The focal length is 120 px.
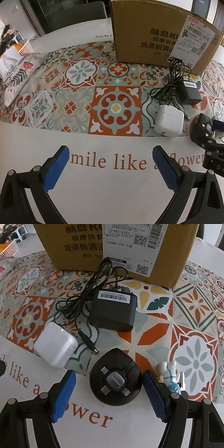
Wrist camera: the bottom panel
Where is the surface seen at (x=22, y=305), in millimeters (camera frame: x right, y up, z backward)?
(-182, 65, -191)

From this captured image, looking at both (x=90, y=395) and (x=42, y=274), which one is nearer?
(x=90, y=395)

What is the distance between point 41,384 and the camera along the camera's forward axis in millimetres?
136

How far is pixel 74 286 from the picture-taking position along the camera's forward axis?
188mm

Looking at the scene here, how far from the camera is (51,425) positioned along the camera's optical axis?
0.148ft

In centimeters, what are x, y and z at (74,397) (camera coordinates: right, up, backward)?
(-4.6, -7.5, -12.9)

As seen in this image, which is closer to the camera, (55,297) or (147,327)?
(147,327)

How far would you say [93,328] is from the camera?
0.16 m

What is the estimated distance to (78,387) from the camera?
0.436ft

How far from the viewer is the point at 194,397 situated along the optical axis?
11.4cm

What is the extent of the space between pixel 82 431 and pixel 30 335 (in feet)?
0.54

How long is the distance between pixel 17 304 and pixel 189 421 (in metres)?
0.37

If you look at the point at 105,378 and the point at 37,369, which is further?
the point at 37,369

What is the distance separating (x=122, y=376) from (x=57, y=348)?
0.08 metres

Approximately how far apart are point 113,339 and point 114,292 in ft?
0.19

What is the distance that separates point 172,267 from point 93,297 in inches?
4.59

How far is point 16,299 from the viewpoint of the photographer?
0.20m

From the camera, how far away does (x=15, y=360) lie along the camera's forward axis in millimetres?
152

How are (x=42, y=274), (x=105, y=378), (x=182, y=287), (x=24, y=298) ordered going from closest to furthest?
(x=105, y=378)
(x=182, y=287)
(x=24, y=298)
(x=42, y=274)

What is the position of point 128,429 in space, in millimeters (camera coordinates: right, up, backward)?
(20, -111, -111)

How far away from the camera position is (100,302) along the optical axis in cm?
13.3

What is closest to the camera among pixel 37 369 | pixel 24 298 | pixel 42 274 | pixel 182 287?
pixel 37 369

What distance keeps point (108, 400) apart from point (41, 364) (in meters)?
0.11
